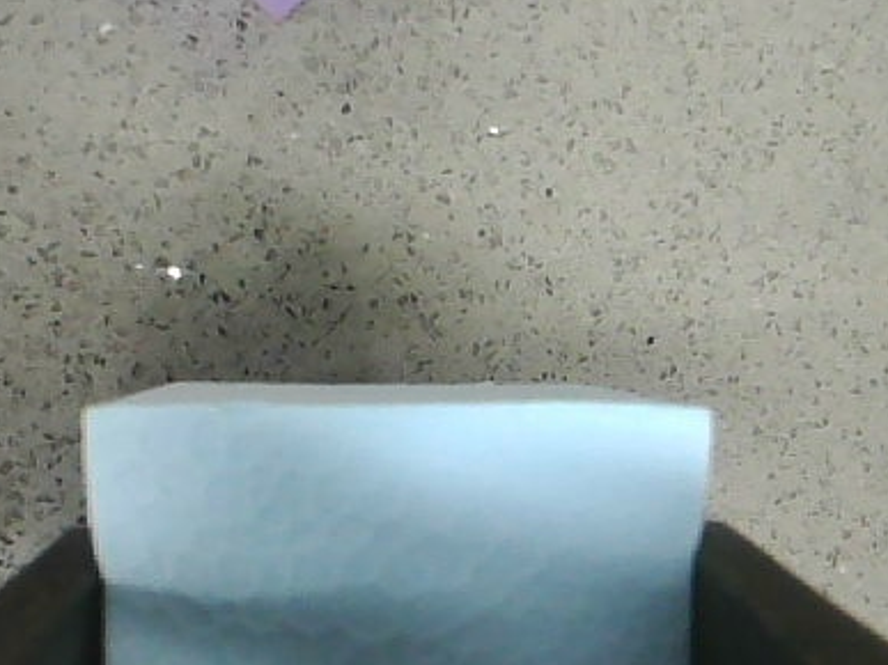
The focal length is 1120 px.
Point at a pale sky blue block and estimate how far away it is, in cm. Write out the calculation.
Location: (400, 601)
Endpoints: (108, 662), (687, 662)
Apparent size = 687 − 108 = 579 px
Physical size ≈ 5.4 cm
Distance from the camera = focal length × physical size ÷ apparent size = 1120 × 5.4 ÷ 579 = 10.4 cm
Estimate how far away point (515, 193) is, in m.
0.273
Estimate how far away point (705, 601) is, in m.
0.104
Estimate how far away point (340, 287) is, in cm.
25.4
